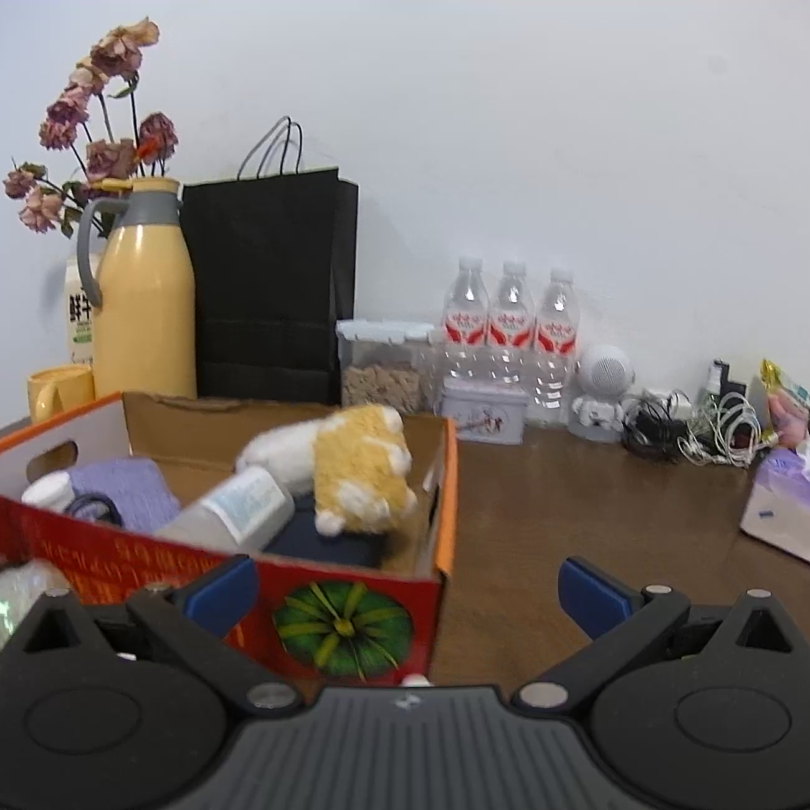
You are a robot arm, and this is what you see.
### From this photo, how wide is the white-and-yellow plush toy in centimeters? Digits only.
6

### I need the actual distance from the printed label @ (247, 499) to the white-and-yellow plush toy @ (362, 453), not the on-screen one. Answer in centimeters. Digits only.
7

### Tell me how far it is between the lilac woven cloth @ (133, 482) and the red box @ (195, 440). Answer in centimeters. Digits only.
12

